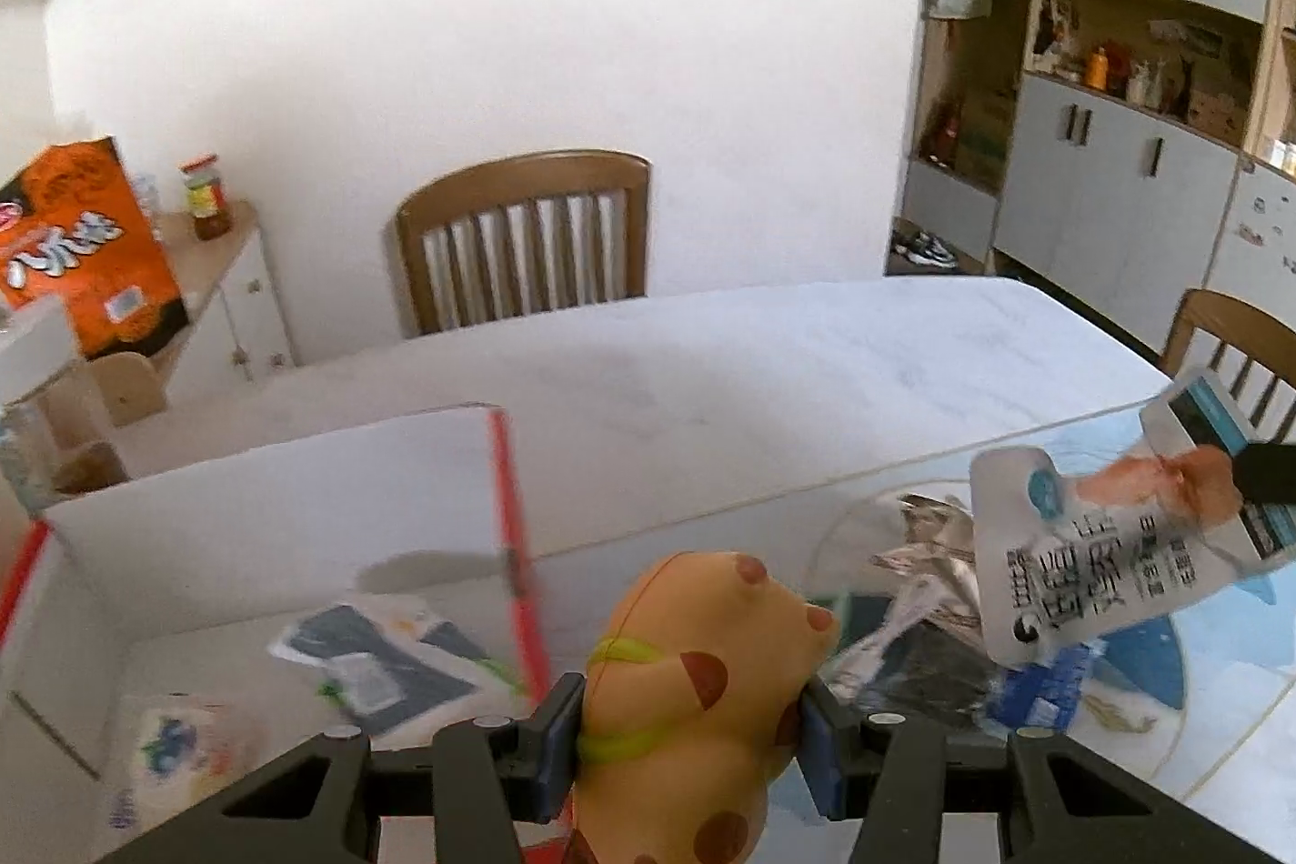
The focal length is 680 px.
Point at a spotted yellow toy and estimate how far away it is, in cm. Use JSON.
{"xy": [696, 703], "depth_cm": 12.4}
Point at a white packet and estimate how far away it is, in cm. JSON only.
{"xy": [1114, 557], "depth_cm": 18.9}
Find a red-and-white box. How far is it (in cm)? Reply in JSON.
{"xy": [268, 503], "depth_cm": 29.5}
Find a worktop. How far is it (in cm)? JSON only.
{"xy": [787, 357], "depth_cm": 55.6}
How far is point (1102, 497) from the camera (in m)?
0.194
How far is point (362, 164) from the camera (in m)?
0.921
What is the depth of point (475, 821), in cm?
7.3
